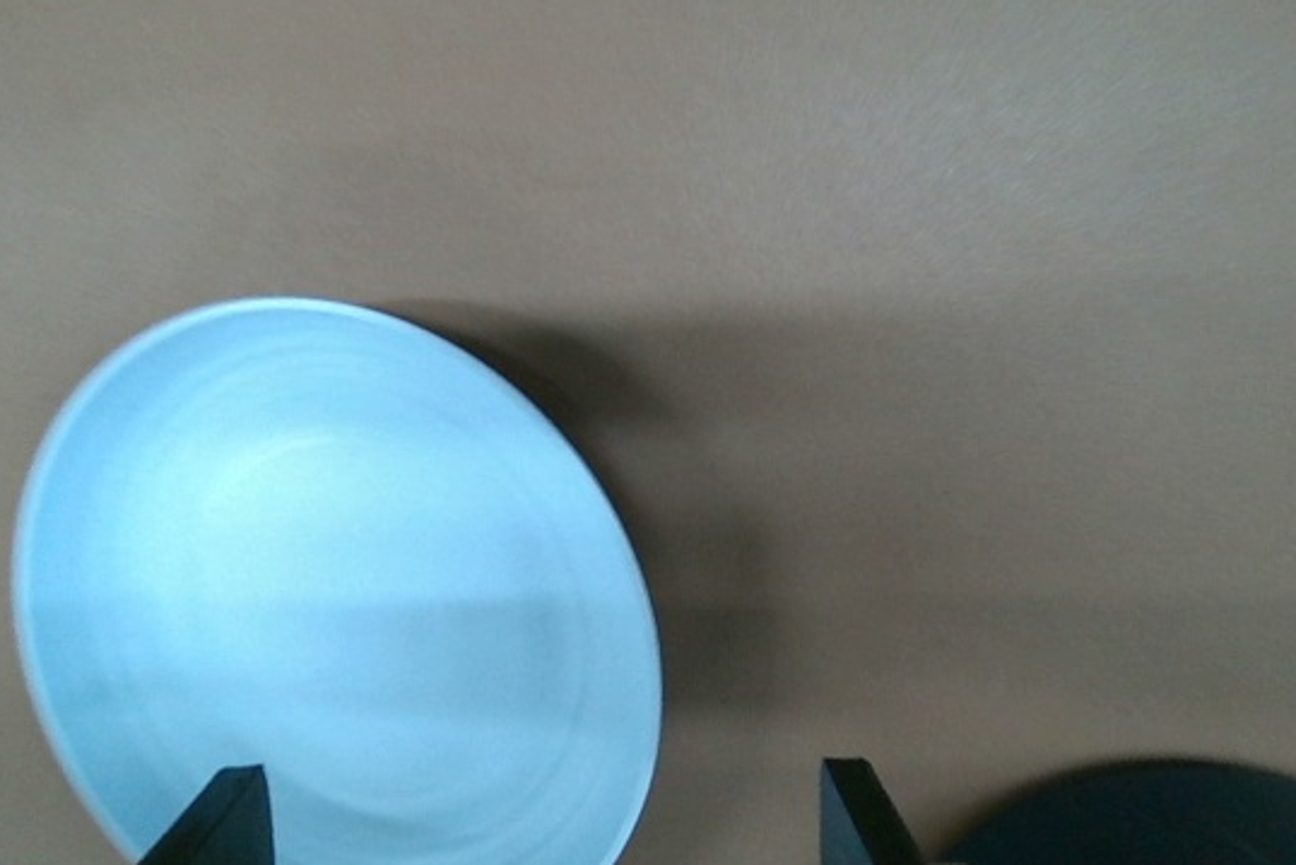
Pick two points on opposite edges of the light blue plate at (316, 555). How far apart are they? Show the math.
Real span ~ 19.9 cm
Edges: (50, 430), (627, 837)
Span in pixels = sqrt((627 - 50)**2 + (837 - 430)**2) = 706 px
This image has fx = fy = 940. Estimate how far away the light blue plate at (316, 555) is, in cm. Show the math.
Distance from the camera = focal length * real span / span in pixels = 940 * 19.9 / 706 = 26.5 cm
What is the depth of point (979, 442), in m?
0.239
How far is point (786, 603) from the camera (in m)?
0.257
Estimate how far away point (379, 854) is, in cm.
29.0
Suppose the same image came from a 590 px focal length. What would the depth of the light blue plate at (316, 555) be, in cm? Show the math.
Distance from the camera = focal length * real span / span in pixels = 590 * 19.9 / 706 = 16.6 cm
